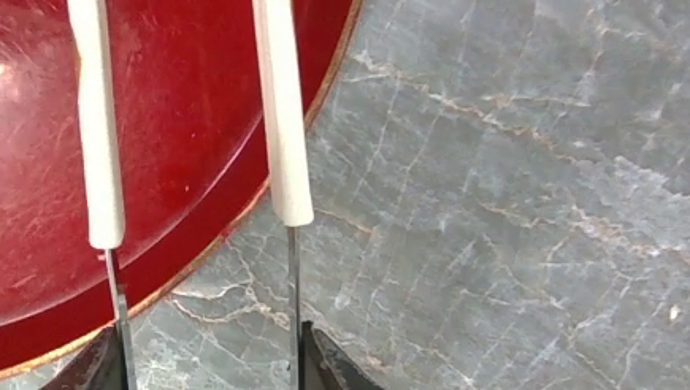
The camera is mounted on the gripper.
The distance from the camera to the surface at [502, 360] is 0.25 meters.
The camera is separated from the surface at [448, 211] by 0.24 meters.
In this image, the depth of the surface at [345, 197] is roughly 0.23 meters.
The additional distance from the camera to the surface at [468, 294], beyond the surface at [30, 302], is 0.04 meters.
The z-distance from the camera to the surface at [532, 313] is 0.25 meters.
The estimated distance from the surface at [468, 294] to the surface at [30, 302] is 0.15 meters.
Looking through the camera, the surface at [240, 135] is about 0.21 meters away.
